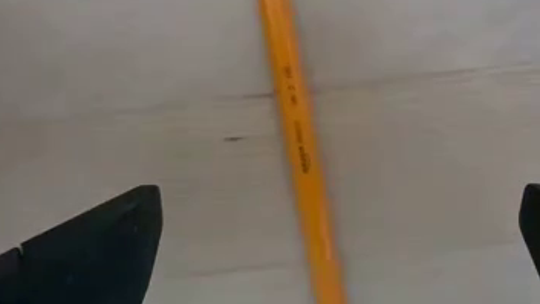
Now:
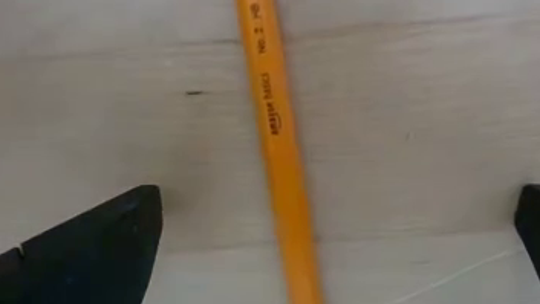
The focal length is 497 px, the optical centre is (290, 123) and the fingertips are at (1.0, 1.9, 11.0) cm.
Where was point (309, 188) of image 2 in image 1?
[334, 215]
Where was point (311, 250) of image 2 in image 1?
[336, 266]
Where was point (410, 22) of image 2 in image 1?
[414, 75]
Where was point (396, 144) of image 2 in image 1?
[406, 176]
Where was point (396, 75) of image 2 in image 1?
[404, 119]
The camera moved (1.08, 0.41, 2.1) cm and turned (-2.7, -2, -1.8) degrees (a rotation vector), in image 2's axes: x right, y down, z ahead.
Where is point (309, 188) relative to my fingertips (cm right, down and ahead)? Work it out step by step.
Same point in image 1: (334, 215)
Lens distortion: small
Corrected for the turn = (334, 215) rotated by (2.7, 2, 1.8) degrees = (349, 193)
Parallax in x = 349 − 309 = 40 px
Pixels from centre = 349 − 290 = 59 px
Depth = (focal length × move right − pixels from centre × move ahead) / parallax = (497 × 1.08 − 59 × 2.1) / 40 = (536.76 − 123.9) / 40 = 412.86 / 40 = 10.3 cm
Right of the camera = (x − centre x) × depth / focal length = (309 − 290) × 10.3 / 497 = 0.4 cm
Down from the camera = (y − centre y) × depth / focal length = (188 − 123) × 10.3 / 497 = 1.3 cm
Offset = (right, down, depth) − fingertips = (0.4, 1.3, 10.3) − (1.0, 1.9, 11.0) = (-0.6, -0.6, -0.7) cm
Between the fingers? yes
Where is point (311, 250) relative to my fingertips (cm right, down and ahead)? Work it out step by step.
Same point in image 1: (336, 266)
Lens distortion: small
Corrected for the turn = (336, 266) rotated by (2.7, 2, 1.8) degrees = (349, 243)
Parallax in x = 349 − 311 = 38 px
Pixels from centre = 349 − 290 = 59 px
Depth = (focal length × move right − pixels from centre × move ahead) / parallax = (497 × 1.08 − 59 × 2.1) / 38 = (536.76 − 123.9) / 38 = 412.86 / 38 = 10.9 cm
Right of the camera = (x − centre x) × depth / focal length = (311 − 290) × 10.9 / 497 = 0.5 cm
Down from the camera = (y − centre y) × depth / focal length = (250 − 123) × 10.9 / 497 = 2.8 cm
Offset = (right, down, depth) − fingertips = (0.5, 2.8, 10.9) − (1.0, 1.9, 11.0) = (-0.5, 0.9, -0.1) cm
Between the fingers? yes
